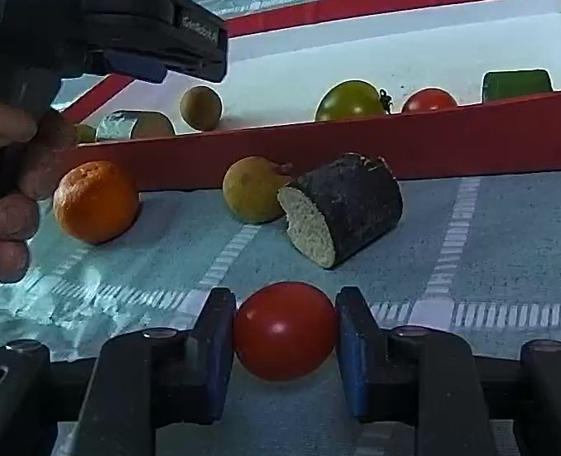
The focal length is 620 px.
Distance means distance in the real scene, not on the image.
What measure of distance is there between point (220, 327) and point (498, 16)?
0.33 meters

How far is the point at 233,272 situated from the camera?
9.52 inches

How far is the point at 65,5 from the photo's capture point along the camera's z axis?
191mm

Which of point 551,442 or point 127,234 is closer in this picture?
point 551,442

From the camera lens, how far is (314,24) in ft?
1.40

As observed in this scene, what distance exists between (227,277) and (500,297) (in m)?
0.10

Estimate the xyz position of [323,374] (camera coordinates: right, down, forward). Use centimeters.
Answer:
(1.2, 4.3, 17.7)

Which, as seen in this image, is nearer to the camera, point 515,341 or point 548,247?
point 515,341

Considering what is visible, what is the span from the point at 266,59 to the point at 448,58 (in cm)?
14.8

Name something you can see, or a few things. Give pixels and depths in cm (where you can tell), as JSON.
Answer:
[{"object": "tray", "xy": [457, 143], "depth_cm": 23.6}, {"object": "red tomato", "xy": [285, 331], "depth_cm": 12.4}, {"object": "brown fruit", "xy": [254, 189], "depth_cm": 25.6}, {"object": "green tomato", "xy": [351, 102]}]

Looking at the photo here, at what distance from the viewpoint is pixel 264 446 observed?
163 millimetres

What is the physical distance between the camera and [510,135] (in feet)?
0.74

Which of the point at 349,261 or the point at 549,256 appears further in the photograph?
the point at 349,261

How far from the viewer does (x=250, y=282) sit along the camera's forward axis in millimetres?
233

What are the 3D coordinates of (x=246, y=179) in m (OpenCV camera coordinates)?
(-0.014, -0.020, 0.257)

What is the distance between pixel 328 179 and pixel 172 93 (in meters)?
0.26

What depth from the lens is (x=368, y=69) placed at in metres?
0.37

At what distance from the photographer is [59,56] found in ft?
0.67
